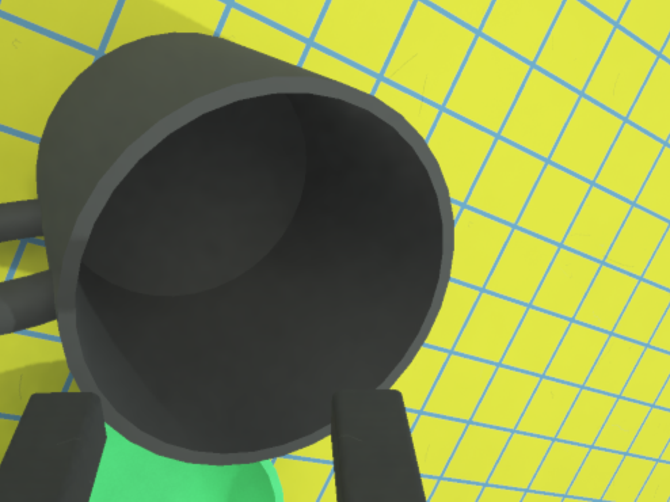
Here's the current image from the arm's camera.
Prompt: does the gripper need to shift right to line up with the mug
Response: nope

Prompt: Is the spot at column 555, row 434 leftward or rightward of the gripper?
Response: right

Prompt: How far should I advance the hand so its fingertips are level with the mug? Roughly is fine.
Response: 10 centimeters

Prompt: 28 centimeters forward along the gripper axis — would that still leave it short of the spot at column 555, row 434?
Response: nope

